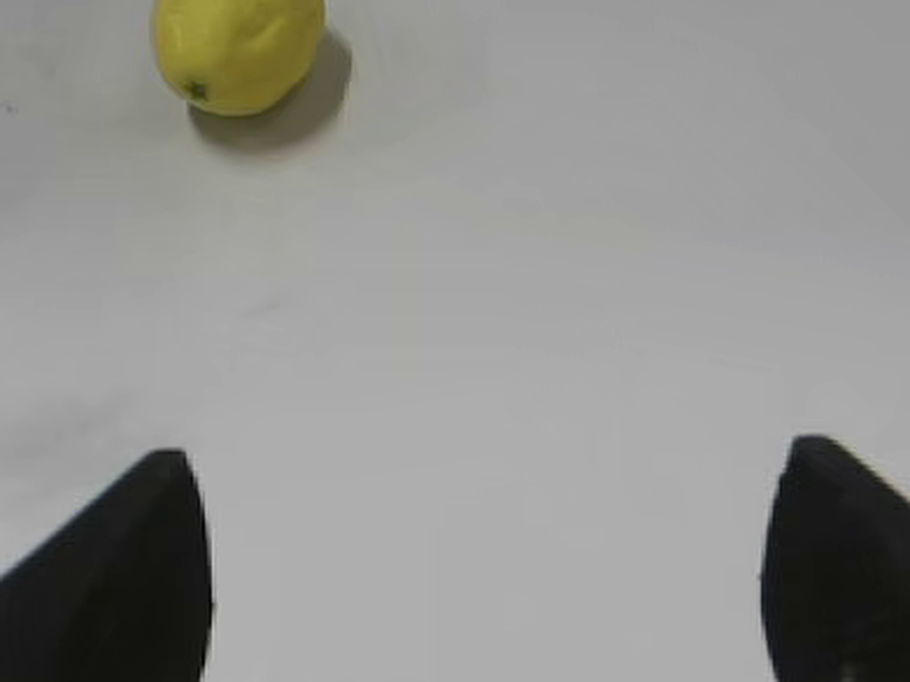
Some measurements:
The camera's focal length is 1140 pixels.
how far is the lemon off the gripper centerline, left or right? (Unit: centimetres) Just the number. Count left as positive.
+8.2

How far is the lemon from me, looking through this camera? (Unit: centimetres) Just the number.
39.1

